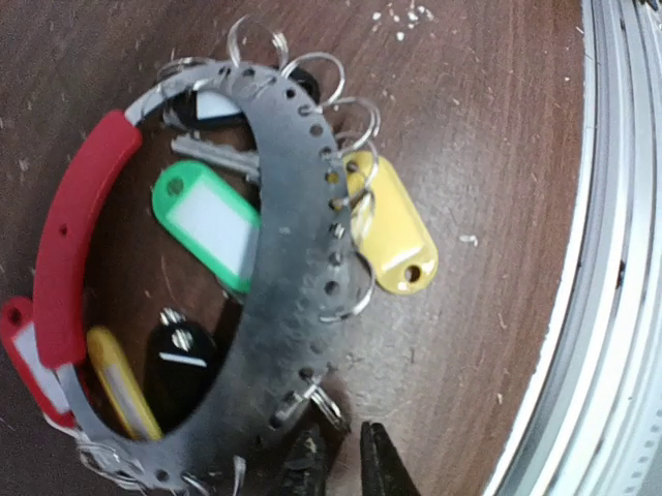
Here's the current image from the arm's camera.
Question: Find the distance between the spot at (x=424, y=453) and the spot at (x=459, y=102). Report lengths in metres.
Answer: 0.135 metres

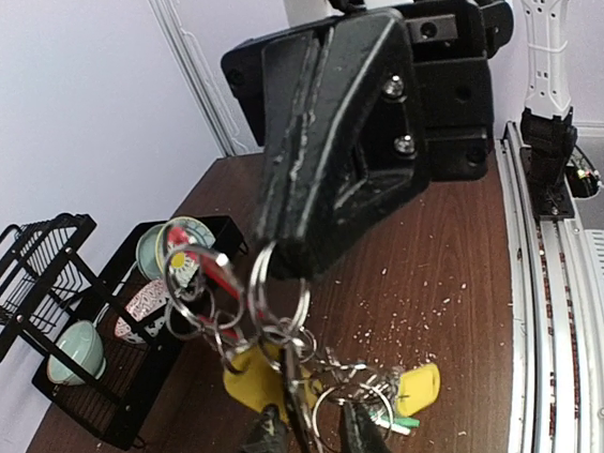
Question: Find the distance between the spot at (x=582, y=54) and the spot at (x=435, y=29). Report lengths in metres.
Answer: 0.700 metres

